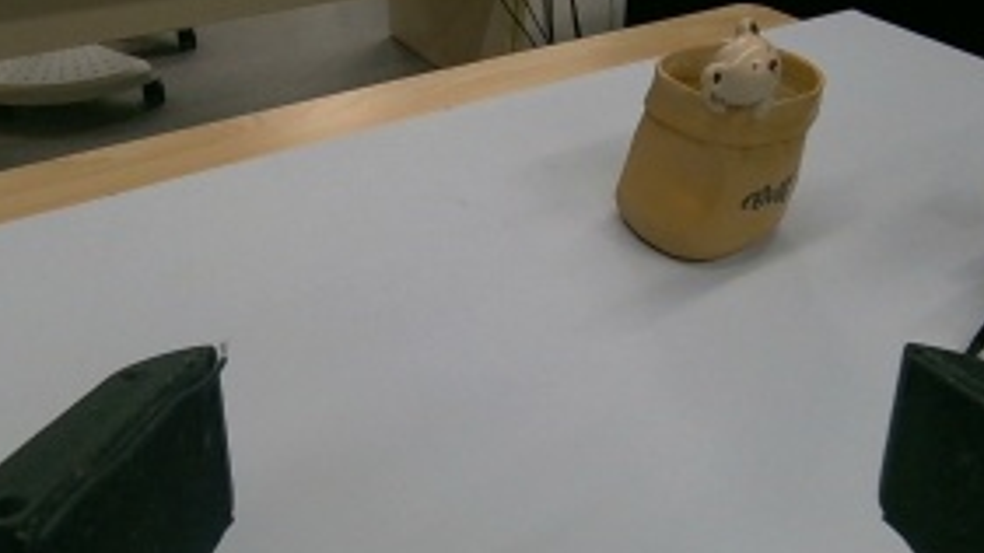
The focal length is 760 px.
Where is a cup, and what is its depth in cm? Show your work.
Position in the image: (709, 173)
Edge pixels: (637, 123), (797, 175)
Span in pixels = √((797 − 637)² + (175 − 123)²) = 168 px
Actual span ≈ 7.5 cm
Distance from the camera = focal length × actual span ÷ span in pixels = 760 × 7.5 ÷ 168 = 33.9 cm
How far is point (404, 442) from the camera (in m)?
0.270
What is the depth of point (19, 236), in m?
0.356
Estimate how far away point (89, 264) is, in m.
0.343
